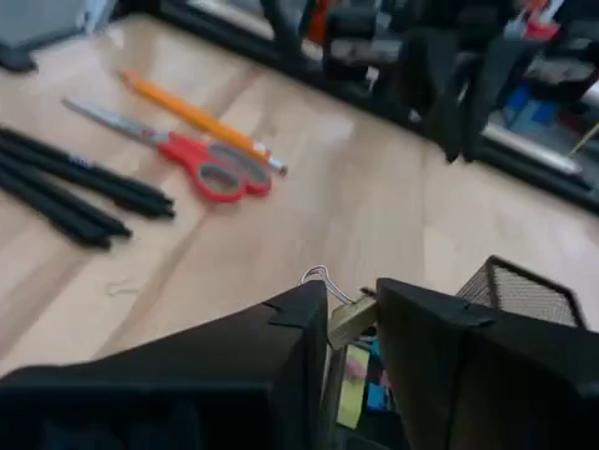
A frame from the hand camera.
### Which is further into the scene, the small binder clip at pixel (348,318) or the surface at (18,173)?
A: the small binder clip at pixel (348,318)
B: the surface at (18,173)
B

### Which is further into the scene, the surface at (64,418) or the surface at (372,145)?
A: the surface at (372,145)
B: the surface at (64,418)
A

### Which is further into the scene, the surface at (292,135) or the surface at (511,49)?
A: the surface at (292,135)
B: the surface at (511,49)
A

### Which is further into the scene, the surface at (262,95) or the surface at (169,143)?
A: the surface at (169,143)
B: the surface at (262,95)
B

